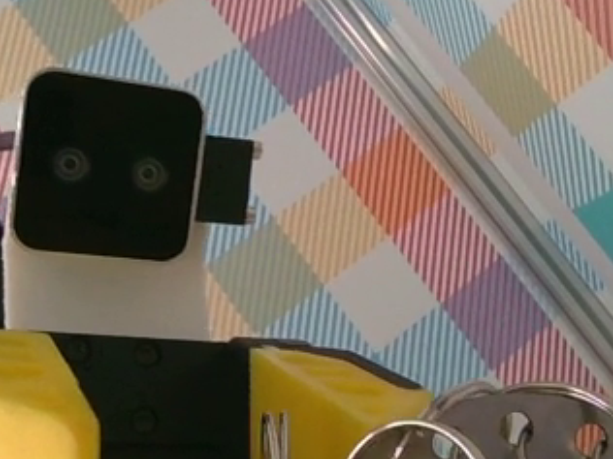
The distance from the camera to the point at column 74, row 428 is four inches.
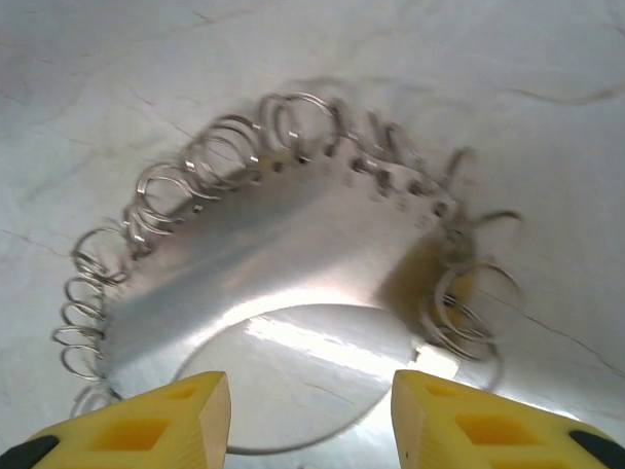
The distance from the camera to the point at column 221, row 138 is six inches.
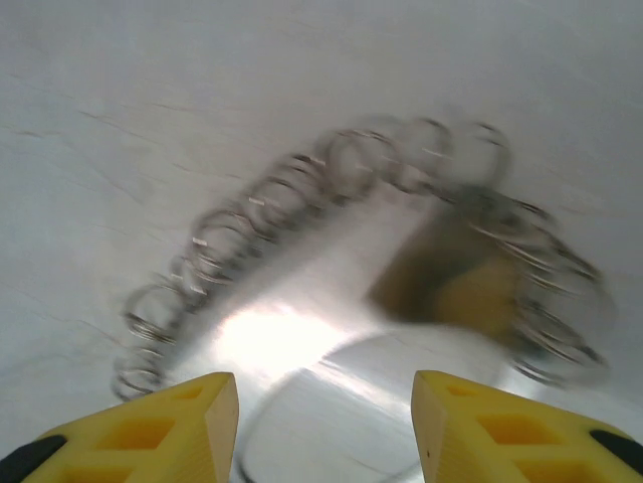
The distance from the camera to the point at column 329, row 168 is six inches.
